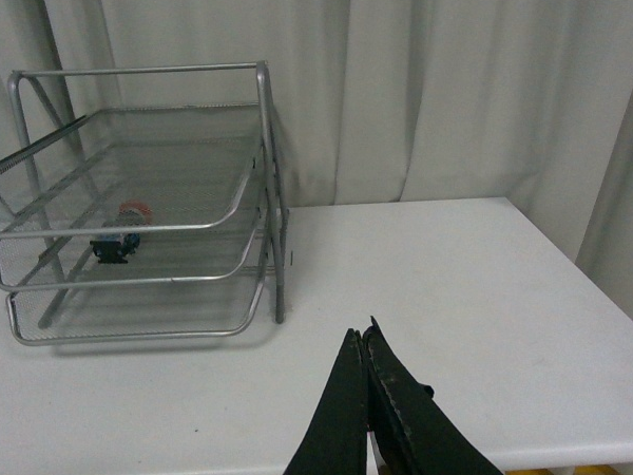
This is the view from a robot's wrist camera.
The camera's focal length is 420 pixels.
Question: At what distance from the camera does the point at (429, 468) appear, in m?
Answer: Roughly 0.060 m.

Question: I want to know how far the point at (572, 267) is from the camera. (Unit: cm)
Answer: The point at (572, 267) sits about 58.0 cm away.

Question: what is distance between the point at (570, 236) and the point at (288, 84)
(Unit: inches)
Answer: 20.3 in

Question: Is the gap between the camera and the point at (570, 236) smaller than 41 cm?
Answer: No.

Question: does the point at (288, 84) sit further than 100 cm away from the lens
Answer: No.

